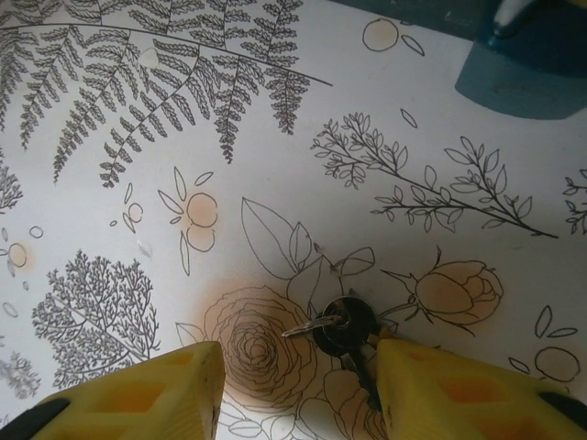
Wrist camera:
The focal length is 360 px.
Operator: Estimate how much forward motion is left before the fingertips draw level with the thin silver key. [cm] Just the number.
Robot: 0.7
Operator: State the lateral offset of the thin silver key with respect to the gripper tips. [cm]
Robot: 0.6 to the right
